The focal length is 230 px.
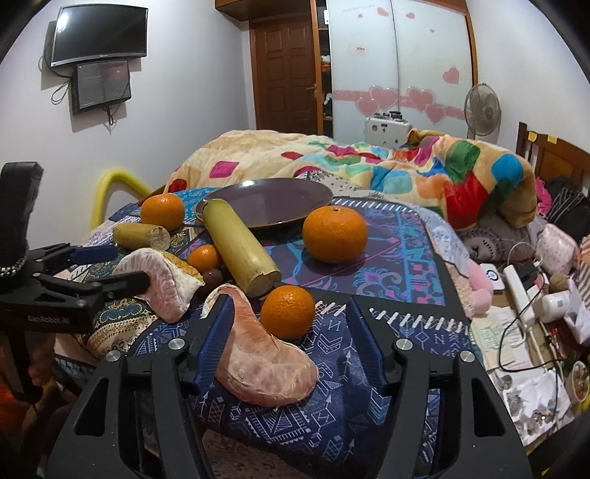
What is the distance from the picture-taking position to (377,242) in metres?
0.238

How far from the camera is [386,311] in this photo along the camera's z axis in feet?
0.515

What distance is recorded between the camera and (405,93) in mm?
1495

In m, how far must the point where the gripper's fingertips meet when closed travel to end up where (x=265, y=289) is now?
0.051

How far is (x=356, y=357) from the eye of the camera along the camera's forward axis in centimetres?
12.8

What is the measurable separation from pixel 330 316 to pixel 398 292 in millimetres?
65

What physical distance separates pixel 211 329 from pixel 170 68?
2001 mm

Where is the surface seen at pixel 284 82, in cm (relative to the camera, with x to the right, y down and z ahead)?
(-4.9, -193.6, 222.9)

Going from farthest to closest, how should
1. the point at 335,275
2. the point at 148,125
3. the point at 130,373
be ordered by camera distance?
the point at 148,125 → the point at 335,275 → the point at 130,373

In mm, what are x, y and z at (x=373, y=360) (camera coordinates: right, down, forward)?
(30, 41, 69)

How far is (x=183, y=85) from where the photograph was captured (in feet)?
4.610

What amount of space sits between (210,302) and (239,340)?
0.045 metres

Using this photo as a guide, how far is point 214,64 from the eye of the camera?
5.543ft

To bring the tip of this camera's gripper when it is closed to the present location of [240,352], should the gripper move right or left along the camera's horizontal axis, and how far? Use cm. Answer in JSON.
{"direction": "left", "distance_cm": 2.7}

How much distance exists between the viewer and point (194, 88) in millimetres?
1548

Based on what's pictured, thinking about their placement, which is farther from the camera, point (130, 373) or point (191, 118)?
point (191, 118)

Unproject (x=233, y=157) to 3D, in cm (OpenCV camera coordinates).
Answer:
(-18.7, -29.6, 72.7)

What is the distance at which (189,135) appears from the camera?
166.4 centimetres

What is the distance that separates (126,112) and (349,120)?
5.955ft

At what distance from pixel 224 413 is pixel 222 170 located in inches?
26.99

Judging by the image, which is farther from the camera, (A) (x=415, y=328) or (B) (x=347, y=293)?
(B) (x=347, y=293)

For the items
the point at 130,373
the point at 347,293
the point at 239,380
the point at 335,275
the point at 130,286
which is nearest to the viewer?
the point at 130,373

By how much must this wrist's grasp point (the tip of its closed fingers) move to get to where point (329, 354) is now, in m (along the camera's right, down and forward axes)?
(0.025, 0.034, 0.003)

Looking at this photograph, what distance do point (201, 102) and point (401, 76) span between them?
5.982 feet

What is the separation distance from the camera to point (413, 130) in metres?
0.902

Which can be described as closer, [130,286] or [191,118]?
[130,286]

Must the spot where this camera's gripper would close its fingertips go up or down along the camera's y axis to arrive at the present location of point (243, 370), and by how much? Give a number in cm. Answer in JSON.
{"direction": "down", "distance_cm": 2.8}
